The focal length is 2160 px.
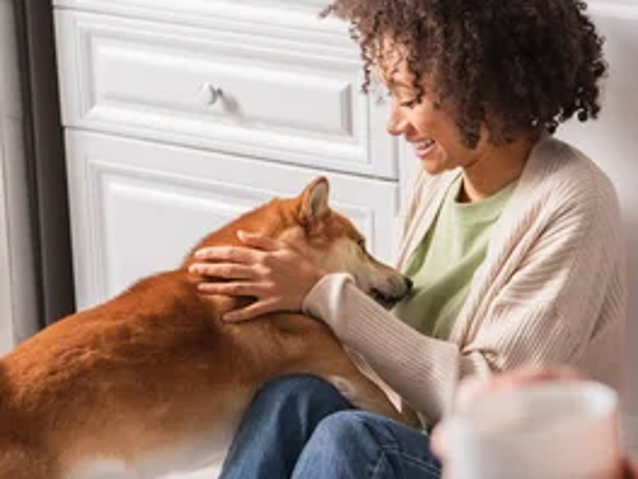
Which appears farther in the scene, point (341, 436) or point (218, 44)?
point (218, 44)

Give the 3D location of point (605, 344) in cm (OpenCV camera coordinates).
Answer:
(32, 12, 243)

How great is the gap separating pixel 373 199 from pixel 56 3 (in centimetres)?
60

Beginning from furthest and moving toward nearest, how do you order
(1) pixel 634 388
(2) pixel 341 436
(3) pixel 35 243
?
1. (3) pixel 35 243
2. (1) pixel 634 388
3. (2) pixel 341 436

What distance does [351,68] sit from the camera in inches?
114

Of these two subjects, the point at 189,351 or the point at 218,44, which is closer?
the point at 189,351

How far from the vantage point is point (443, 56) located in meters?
2.35

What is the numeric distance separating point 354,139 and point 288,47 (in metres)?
0.16

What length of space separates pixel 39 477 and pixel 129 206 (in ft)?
3.13

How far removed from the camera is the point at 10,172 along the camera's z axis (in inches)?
127

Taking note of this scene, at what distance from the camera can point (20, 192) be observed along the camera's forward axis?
3251mm

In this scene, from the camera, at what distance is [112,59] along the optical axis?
3.14m

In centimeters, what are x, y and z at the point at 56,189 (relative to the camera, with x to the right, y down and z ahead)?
(-39, -7, 329)

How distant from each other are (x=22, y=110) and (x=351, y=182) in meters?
0.57

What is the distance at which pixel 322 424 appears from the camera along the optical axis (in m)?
2.27

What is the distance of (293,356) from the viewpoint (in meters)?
2.40

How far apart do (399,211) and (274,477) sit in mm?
486

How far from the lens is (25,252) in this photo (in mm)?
3278

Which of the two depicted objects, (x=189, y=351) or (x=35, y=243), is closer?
(x=189, y=351)

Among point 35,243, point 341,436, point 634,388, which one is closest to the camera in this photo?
point 341,436

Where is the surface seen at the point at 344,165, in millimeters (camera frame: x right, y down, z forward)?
(34, -100, 2931)

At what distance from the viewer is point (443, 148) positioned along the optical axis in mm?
2409

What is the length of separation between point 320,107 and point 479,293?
63 centimetres
